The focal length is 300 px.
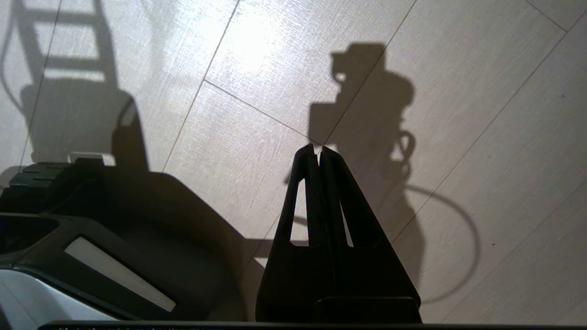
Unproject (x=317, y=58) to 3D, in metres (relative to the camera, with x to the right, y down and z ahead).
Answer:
(0.031, -0.146, 0.403)

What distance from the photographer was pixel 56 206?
35.6 centimetres

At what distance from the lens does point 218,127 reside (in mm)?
441

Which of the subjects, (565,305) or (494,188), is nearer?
(494,188)

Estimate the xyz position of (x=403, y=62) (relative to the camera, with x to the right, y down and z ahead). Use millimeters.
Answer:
(149, -141, 404)

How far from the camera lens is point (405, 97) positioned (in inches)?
16.64

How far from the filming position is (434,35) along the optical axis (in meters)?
0.391

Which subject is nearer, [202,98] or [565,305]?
[202,98]

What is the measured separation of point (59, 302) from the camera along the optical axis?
241 mm

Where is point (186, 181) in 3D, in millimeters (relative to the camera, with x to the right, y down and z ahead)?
(-172, 25, 474)

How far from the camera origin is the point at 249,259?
20.94 inches

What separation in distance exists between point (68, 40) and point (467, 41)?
53.4 cm

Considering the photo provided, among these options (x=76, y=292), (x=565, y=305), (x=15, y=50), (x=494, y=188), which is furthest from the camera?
(x=565, y=305)

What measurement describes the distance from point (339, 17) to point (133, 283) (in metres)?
0.387

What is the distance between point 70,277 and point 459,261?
57.6 cm

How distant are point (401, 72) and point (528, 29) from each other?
0.171 m

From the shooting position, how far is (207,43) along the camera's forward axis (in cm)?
39.7

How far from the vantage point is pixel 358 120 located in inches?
17.14

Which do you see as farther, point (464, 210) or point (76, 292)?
point (464, 210)

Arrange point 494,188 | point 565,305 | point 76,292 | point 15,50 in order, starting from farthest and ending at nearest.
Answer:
point 565,305, point 494,188, point 15,50, point 76,292

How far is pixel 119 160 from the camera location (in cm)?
46.2

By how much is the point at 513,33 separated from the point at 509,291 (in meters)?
0.475

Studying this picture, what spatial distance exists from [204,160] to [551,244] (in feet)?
2.044
